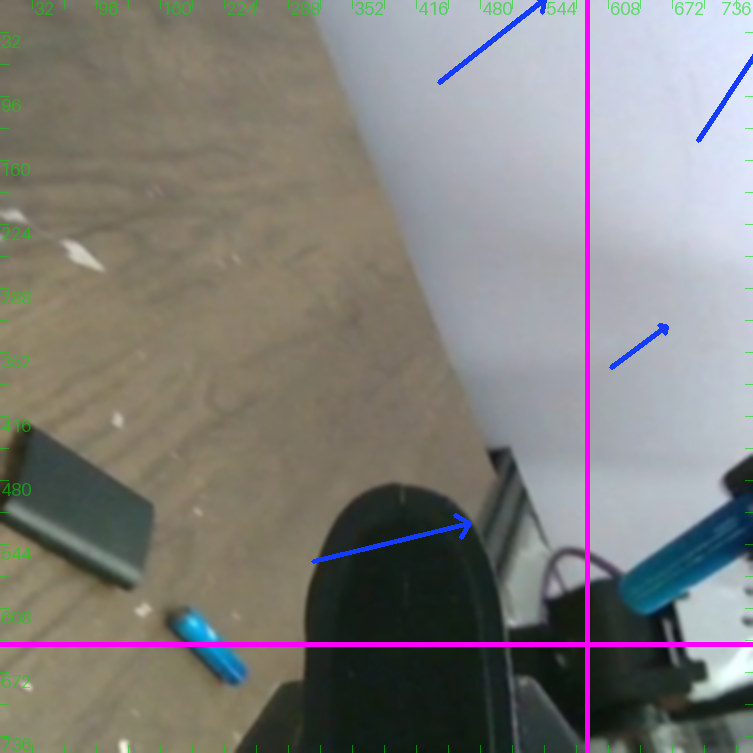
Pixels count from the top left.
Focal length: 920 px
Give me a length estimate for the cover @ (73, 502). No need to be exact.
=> Maybe 6 centimeters.
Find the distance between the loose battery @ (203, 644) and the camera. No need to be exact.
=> The depth is 37 centimeters.
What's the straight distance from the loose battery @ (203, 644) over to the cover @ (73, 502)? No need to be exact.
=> It comes to 9 centimeters.
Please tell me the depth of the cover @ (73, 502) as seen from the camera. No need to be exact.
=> That's 33 centimeters.
